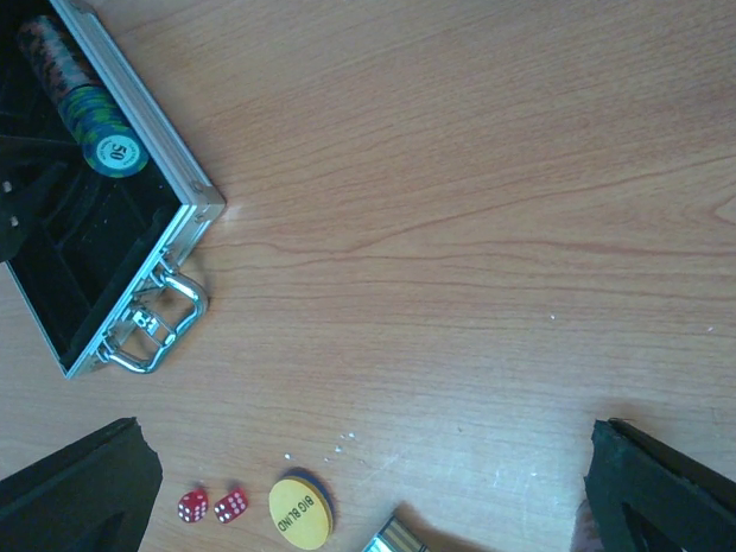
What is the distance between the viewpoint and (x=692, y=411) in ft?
0.62

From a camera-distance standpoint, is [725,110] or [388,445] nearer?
[725,110]

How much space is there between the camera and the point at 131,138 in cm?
30.4

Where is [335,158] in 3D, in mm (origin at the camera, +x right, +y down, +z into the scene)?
(-18, -65, 257)

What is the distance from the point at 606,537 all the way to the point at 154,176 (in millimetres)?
325

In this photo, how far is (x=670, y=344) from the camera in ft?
0.62

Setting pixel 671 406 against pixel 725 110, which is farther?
pixel 671 406

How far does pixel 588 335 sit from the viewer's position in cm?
20.5

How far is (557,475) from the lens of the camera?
219 mm

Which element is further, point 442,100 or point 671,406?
point 442,100

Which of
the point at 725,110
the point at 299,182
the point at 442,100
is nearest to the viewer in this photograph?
the point at 725,110

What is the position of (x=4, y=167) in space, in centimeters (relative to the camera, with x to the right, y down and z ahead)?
(-18.0, -5.3, 22.7)

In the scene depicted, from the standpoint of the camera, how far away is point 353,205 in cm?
25.6

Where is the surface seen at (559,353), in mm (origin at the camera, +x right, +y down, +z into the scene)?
(88, 35, 212)

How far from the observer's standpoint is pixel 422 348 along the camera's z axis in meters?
0.25

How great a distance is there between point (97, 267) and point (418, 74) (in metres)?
0.29

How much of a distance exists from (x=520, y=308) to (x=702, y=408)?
0.267ft

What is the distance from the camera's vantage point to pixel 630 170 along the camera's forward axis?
0.19 meters

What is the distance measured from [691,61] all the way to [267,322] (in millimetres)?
249

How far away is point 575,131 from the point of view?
19.8 centimetres

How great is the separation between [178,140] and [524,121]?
0.719 feet

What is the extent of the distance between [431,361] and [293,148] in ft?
0.47

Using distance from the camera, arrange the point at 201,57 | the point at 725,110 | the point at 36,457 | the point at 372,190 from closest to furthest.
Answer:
the point at 725,110 < the point at 372,190 < the point at 201,57 < the point at 36,457
